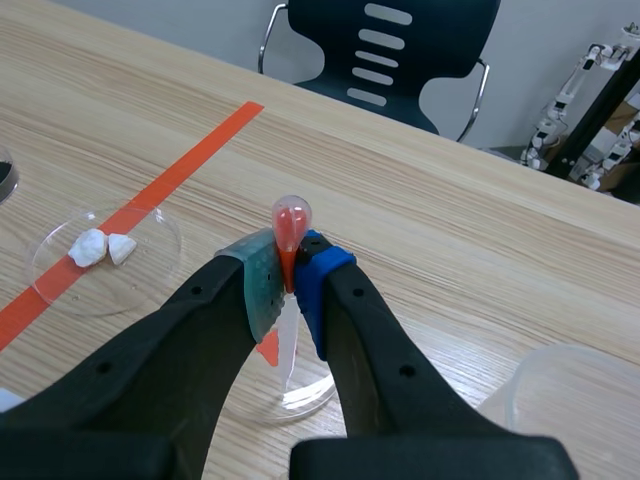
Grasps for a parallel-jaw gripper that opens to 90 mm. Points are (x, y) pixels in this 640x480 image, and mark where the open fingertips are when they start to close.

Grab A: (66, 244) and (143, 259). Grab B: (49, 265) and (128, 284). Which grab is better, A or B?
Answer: A

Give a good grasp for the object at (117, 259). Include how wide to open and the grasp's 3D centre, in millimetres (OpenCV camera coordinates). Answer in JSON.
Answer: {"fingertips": [[89, 284], [115, 229]], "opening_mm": 46, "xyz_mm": [-146, 11, 255]}

